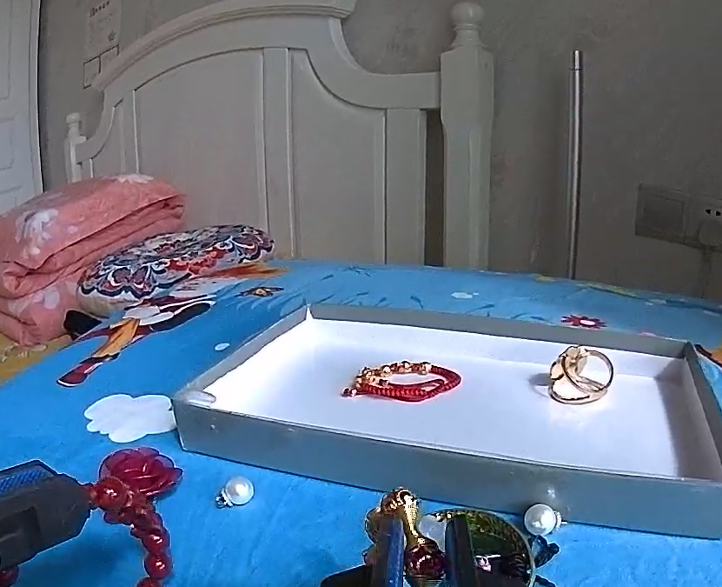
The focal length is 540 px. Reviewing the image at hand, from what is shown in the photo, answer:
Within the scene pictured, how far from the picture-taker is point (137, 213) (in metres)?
1.261

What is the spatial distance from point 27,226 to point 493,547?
1197 millimetres

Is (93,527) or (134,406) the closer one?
(93,527)

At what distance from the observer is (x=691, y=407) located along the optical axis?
0.277 m

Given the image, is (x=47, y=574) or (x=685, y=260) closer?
(x=47, y=574)

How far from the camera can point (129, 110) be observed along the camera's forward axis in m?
1.466

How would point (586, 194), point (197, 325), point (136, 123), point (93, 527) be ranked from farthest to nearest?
point (136, 123) > point (586, 194) > point (197, 325) > point (93, 527)

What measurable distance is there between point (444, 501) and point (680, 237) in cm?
75.2

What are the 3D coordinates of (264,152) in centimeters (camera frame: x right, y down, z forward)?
(-22.1, -32.5, 118.4)

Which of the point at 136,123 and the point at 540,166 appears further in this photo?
the point at 136,123

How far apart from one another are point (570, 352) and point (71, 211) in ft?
3.789

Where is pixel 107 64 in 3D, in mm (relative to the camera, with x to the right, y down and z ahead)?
(-882, -827, 1600)

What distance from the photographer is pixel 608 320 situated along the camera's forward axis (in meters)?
0.458

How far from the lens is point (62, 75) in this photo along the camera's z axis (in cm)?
179.1

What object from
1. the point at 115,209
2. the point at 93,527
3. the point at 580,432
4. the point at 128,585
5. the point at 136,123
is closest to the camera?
the point at 128,585

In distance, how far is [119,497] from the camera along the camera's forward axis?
15.0 cm

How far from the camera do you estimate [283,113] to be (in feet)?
3.693

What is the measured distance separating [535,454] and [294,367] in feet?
0.599

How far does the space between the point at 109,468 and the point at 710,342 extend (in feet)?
1.539

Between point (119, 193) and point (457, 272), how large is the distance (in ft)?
3.171

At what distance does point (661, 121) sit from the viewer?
74.7 centimetres

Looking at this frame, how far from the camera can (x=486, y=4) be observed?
2.843 ft

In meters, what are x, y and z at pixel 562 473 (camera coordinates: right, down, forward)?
(0.083, 0.073, 0.201)
